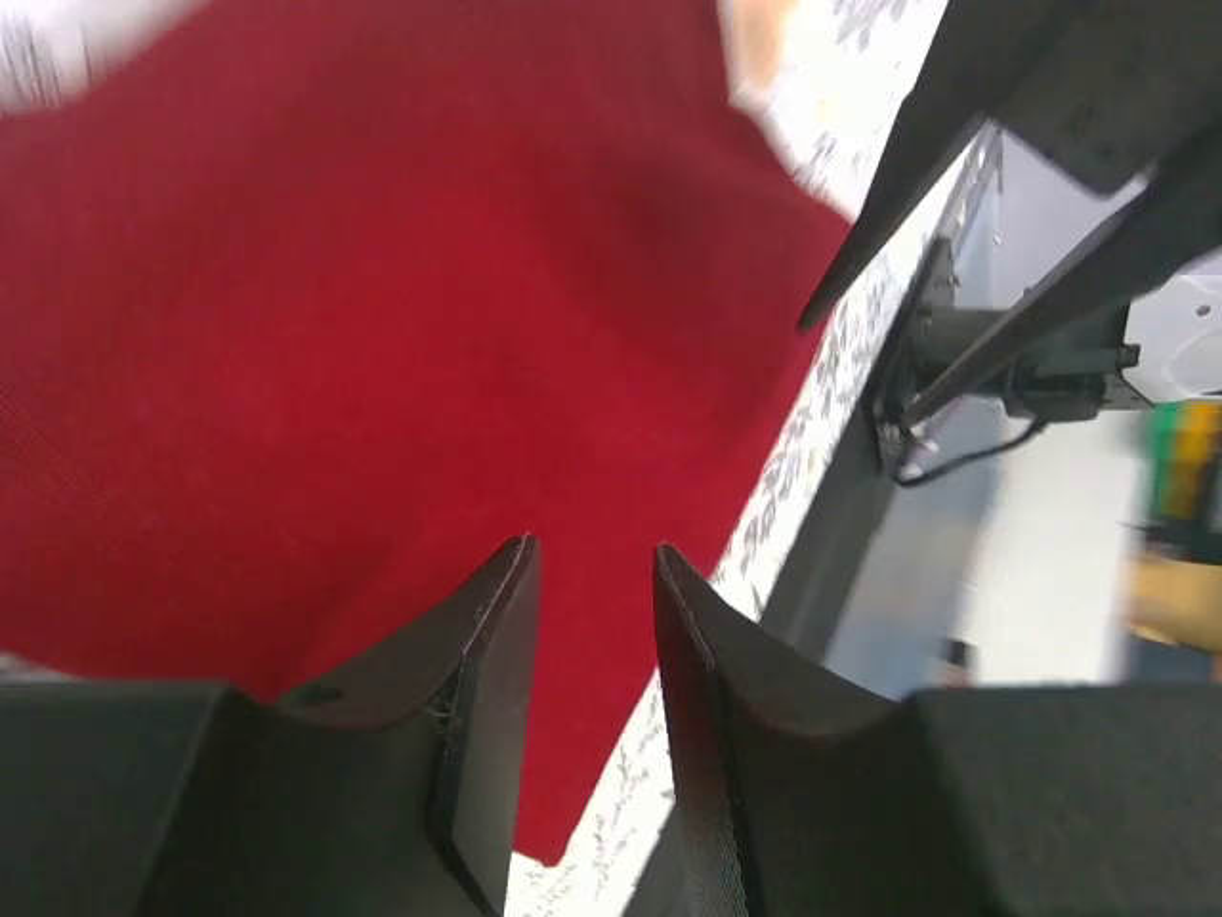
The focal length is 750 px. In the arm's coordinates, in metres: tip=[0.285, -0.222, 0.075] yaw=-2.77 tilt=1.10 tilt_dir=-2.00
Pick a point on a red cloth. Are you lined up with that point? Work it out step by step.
Red cloth: pixel (384, 287)
Spot straight below the gripper: (388, 508)
Gap right in the picture ≈ 0.001 m
Gap up in the picture ≈ 0.053 m
Picture right, in the arm's axes = (cos(yaw), sin(yaw)) = (cos(-2.77), sin(-2.77)) = (-0.932, -0.363)
Picture up, in the arm's axes = (-sin(yaw), cos(yaw)) = (0.363, -0.932)
Move = gap right × picture right + gap up × picture up = 0.001 × (-0.932, -0.363) + 0.053 × (0.363, -0.932) = (0.018, -0.050) m
Goal = tip + move = (0.285, -0.222) + (0.018, -0.050) = (0.303, -0.272) m
Distance to move = √(0.018² + (-0.050)²) = 0.053 m
Lined up (within 0.02 m)? 0.053 ≥ 0.02, so no
